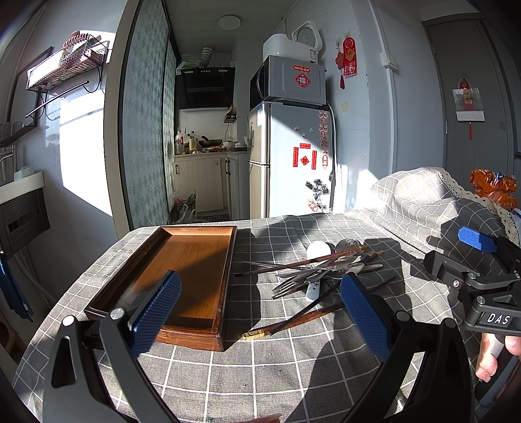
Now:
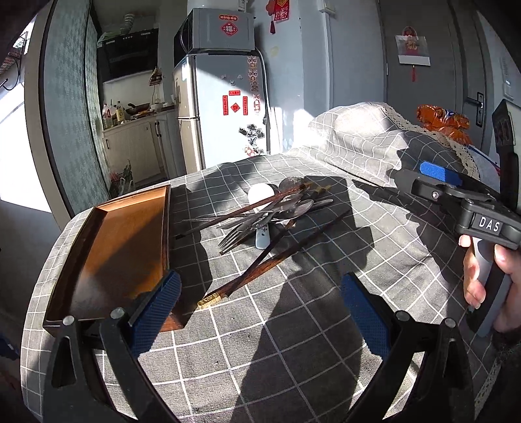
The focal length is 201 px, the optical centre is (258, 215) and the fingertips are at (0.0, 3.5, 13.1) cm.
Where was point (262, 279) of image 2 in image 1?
[304, 327]
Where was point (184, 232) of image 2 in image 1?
[244, 272]
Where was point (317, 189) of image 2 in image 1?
[370, 254]
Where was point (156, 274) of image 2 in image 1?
[210, 302]
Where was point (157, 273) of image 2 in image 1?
[212, 301]
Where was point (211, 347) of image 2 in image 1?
[243, 372]
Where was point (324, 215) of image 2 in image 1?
[372, 279]
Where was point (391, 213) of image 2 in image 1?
[433, 283]
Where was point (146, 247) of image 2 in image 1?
[205, 276]
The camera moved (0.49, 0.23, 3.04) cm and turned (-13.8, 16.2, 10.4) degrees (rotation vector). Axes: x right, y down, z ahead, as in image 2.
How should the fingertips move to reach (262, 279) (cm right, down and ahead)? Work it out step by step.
In image 1: (304, 327)
Lens distortion: too large to triangulate
Estimated depth ≈ 19.7 cm
Right of the camera ≈ 0.4 cm
Down from the camera ≈ 6.6 cm
From the fingertips = (right, down, depth) − fingertips = (0.4, 6.6, 19.7) − (0.0, 3.5, 13.1) = (0.4, 3.1, 6.6) cm
Would the fingertips close on that exact spot? no
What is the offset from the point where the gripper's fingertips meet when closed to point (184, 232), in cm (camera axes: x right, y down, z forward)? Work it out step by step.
In image 1: (244, 272)
Lens distortion: small
Corrected for the turn = (244, 272) rotated by (13.8, -16.2, -10.4) degrees = (193, 231)
Shift in x = 193 − 184 = 9 px, too small to triangulate
Estimated depth ≈ 27.1 cm
Right of the camera ≈ -10.5 cm
Down from the camera ≈ 2.4 cm
From the fingertips = (right, down, depth) − fingertips = (-10.5, 2.4, 27.1) − (0.0, 3.5, 13.1) = (-10.5, -1.1, 14.0) cm
Would the fingertips close on that exact spot? no
